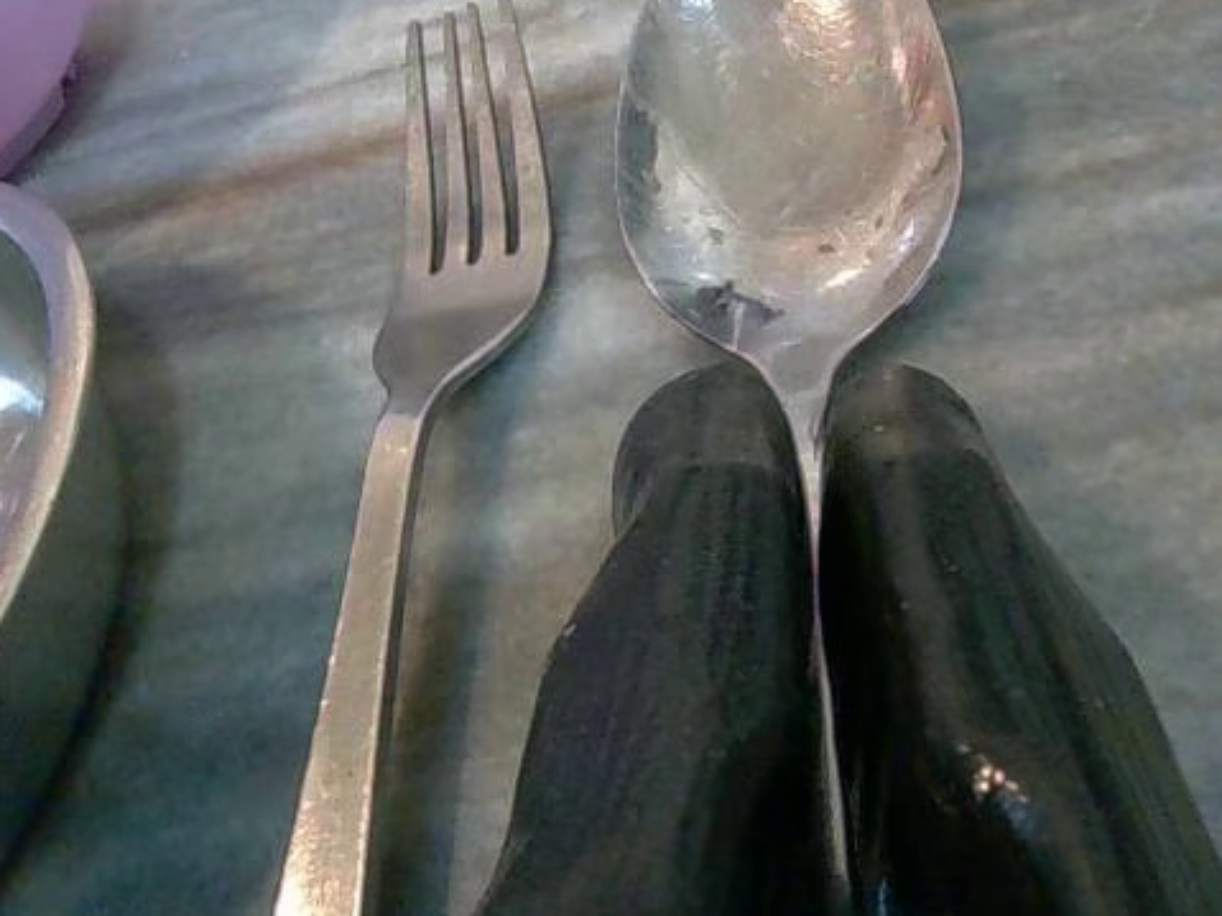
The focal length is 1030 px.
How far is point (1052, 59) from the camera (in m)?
0.131
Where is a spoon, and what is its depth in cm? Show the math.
Pixel: (789, 116)
Opposite edges: (614, 133), (945, 238)
Size in the image = sqrt((945 - 614)^2 + (238 - 133)^2) = 347 px
Physical size ≈ 4.5 cm
Depth = focal length * physical size / size in the image = 1030 * 4.5 / 347 = 13.4 cm
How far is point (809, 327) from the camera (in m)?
0.118
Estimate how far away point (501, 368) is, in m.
0.127
